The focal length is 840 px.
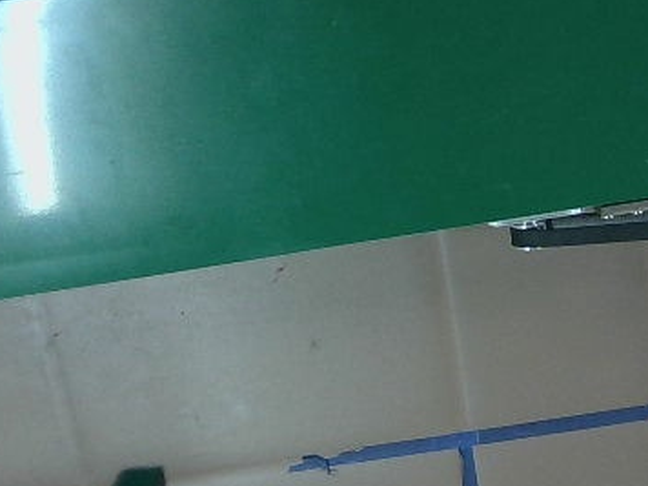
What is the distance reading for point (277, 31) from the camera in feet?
1.316

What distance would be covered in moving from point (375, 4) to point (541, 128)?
0.332 feet

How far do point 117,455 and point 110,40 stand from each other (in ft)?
0.916

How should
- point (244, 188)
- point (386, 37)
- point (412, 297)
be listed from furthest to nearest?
point (412, 297) > point (244, 188) > point (386, 37)

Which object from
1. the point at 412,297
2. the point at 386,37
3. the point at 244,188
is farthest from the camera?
the point at 412,297

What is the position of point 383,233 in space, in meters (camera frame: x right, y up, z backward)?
(0.030, 0.005, -0.428)

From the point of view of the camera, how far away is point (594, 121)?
403 mm

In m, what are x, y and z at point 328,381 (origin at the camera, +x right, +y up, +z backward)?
(0.003, -0.086, -0.534)

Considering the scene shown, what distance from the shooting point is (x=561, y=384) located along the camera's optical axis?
0.526m

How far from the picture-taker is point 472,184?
417 mm

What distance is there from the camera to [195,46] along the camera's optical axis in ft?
1.330

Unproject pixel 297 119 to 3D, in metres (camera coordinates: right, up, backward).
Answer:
(-0.013, 0.061, -0.413)

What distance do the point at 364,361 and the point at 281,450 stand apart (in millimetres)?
81

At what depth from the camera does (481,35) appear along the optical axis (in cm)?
39.5

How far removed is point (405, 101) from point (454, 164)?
40mm

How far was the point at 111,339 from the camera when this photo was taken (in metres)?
0.534

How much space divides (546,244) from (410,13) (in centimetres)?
14.6

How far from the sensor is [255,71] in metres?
0.407

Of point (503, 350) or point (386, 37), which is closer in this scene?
point (386, 37)

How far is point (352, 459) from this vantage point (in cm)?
54.9

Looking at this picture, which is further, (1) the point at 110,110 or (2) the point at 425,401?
(2) the point at 425,401

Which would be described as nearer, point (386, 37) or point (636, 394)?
point (386, 37)

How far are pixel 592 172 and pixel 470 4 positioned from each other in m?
0.103
